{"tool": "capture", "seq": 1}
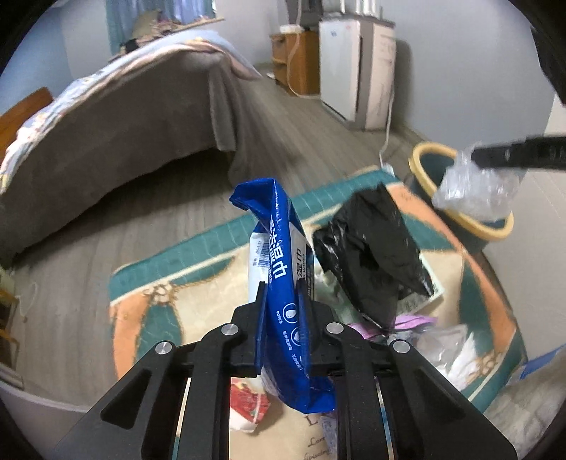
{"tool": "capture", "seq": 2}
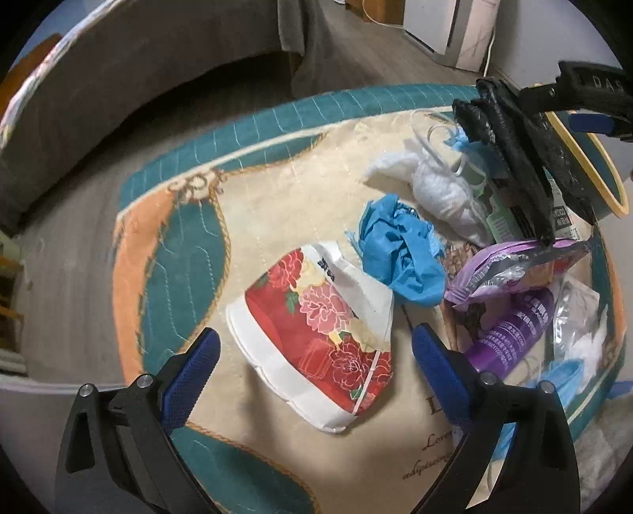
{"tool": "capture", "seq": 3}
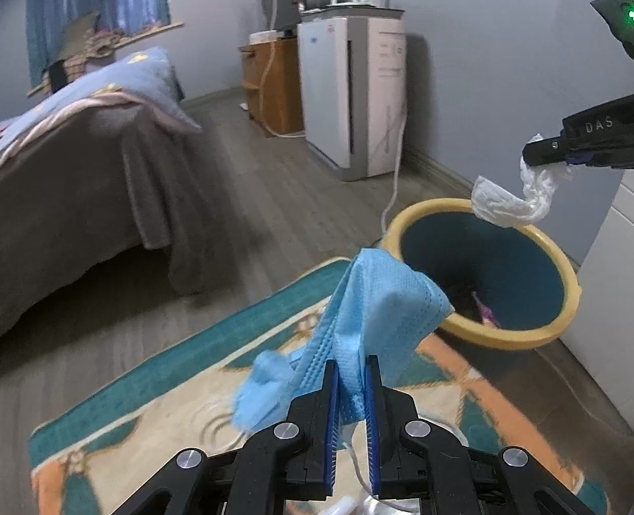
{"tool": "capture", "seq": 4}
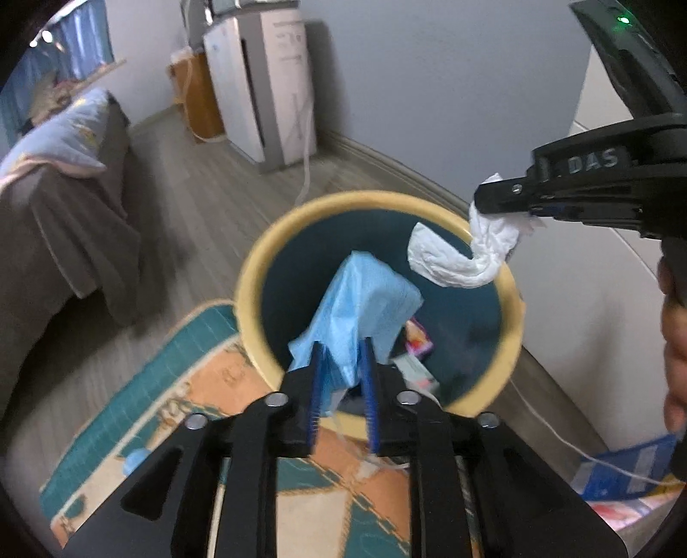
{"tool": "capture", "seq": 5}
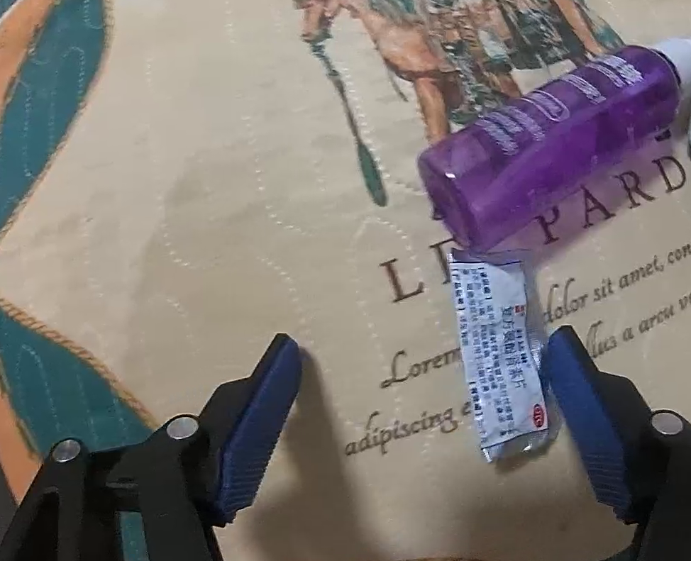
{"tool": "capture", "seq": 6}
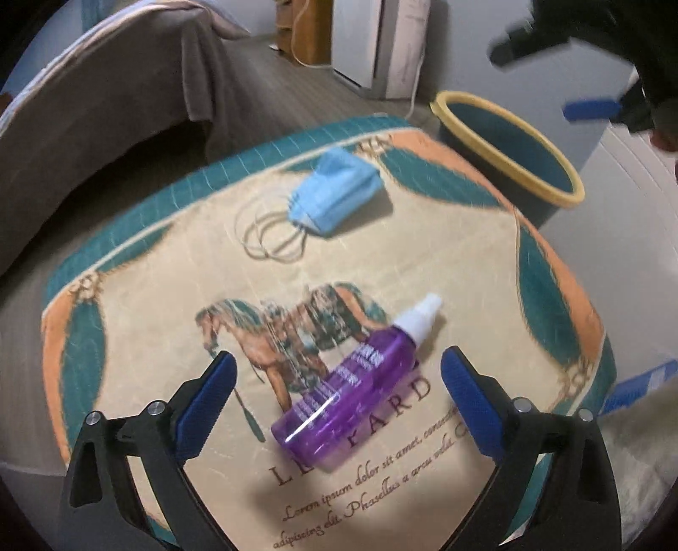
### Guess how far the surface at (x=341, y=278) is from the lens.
approx. 18.3 cm

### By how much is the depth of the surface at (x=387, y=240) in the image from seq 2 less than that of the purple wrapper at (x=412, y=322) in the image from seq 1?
4.8 cm

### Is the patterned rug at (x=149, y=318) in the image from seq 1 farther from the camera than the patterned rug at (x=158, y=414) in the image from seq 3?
no

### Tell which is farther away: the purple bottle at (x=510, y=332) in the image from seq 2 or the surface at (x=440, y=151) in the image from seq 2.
the surface at (x=440, y=151) in the image from seq 2

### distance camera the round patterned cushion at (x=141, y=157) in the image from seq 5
approx. 14.6 cm

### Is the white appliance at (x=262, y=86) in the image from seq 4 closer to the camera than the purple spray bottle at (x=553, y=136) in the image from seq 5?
no

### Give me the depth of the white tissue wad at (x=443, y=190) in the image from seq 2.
approx. 13.7 cm

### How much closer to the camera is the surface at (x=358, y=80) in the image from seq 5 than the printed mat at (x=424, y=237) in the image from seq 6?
6.3 cm

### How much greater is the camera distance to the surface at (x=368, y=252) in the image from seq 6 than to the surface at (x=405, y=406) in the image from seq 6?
approx. 5.2 cm

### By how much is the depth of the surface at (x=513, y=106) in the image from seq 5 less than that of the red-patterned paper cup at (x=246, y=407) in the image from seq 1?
4.6 cm

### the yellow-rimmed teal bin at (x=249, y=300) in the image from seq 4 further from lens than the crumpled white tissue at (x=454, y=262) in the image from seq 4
yes

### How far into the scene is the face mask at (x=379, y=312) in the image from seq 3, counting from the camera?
approx. 10.6 cm

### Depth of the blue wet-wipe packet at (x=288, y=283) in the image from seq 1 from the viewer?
approx. 10.6 cm

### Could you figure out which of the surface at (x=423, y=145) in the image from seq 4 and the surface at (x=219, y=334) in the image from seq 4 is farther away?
the surface at (x=423, y=145) in the image from seq 4

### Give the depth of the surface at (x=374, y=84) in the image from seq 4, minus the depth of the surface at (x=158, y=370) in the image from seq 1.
51.5 cm

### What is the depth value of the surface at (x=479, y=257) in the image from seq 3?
approx. 46.9 cm

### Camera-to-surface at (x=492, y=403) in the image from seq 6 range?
approx. 6.7 cm

